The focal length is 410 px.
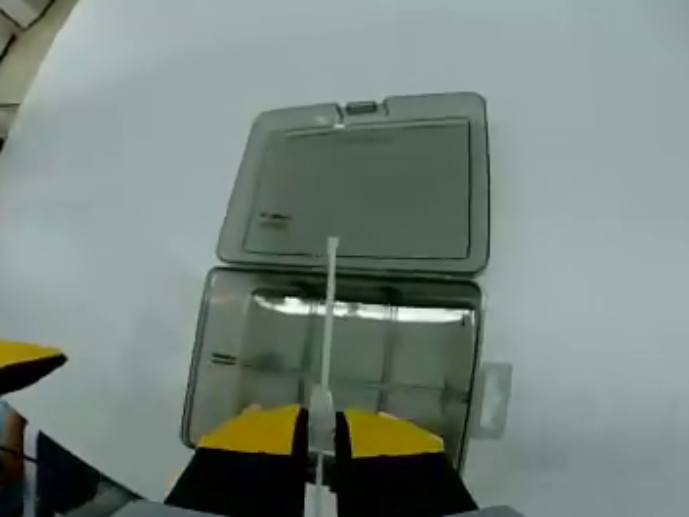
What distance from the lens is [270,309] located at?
0.27 meters

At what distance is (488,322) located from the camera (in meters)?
0.23

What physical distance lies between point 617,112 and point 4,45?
17.719 ft

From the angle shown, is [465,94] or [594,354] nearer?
[594,354]

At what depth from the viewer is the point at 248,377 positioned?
0.865 ft

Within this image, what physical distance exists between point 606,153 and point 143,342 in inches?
14.52

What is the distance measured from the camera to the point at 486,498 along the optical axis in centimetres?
19.7

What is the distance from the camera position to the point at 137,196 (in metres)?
0.35

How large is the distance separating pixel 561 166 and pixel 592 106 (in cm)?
5.6

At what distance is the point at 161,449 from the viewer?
27.3cm

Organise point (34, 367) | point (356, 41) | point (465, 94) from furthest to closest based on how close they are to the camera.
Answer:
point (356, 41) → point (465, 94) → point (34, 367)

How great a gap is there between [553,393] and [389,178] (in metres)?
0.16

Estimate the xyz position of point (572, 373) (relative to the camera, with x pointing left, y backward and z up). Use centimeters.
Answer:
(-12.8, -20.0, -6.7)

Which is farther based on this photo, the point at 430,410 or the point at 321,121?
the point at 321,121

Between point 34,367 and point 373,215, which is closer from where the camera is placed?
point 34,367

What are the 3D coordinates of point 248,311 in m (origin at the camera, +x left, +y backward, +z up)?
(0.065, -0.276, -0.037)

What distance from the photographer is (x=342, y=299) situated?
257 mm

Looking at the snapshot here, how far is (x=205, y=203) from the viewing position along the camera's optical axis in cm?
31.9

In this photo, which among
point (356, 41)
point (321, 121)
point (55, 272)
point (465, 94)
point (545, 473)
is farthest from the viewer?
point (55, 272)

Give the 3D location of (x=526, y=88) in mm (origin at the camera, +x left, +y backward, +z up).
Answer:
(-129, -252, 116)

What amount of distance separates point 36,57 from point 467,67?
385.1cm

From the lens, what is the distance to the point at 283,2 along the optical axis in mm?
362

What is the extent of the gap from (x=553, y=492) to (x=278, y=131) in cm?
29.4
